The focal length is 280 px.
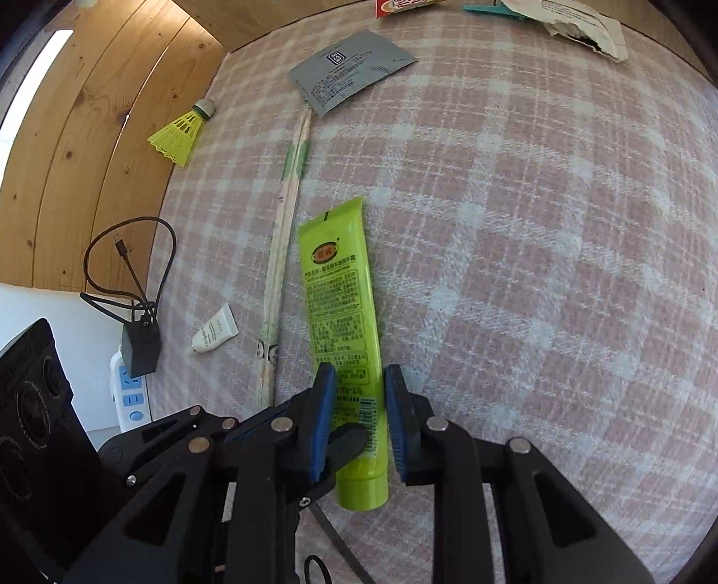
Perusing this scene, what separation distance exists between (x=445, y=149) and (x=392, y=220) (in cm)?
4.1

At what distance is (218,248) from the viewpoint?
0.181 m

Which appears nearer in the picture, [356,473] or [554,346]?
[554,346]

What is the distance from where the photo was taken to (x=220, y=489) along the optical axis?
62 millimetres

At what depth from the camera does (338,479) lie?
0.345 ft

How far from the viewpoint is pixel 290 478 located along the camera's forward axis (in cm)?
6.4

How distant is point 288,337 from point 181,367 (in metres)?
0.140

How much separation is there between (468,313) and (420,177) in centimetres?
6.0

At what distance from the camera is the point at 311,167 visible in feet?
0.464

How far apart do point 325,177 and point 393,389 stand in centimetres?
10.8

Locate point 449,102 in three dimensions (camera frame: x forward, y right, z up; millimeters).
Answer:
(106, 43, 91)

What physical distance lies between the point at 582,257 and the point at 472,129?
71 millimetres

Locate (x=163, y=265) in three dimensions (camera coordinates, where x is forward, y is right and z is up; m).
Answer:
(0.235, -0.203, 0.028)

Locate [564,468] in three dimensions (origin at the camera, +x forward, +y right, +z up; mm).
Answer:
(68, 80, -68)

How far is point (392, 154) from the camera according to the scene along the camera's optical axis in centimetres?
11.8

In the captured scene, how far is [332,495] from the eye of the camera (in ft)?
0.388

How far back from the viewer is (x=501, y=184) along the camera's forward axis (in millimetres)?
93

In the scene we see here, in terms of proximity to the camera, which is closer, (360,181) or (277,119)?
(360,181)

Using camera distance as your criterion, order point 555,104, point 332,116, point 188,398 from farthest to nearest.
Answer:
point 188,398, point 332,116, point 555,104

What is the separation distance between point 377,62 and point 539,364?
17.2 centimetres

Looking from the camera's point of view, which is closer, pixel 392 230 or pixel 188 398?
pixel 392 230

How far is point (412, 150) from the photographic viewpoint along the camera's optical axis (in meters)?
0.114

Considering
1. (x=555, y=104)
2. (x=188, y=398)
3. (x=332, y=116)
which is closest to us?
(x=555, y=104)
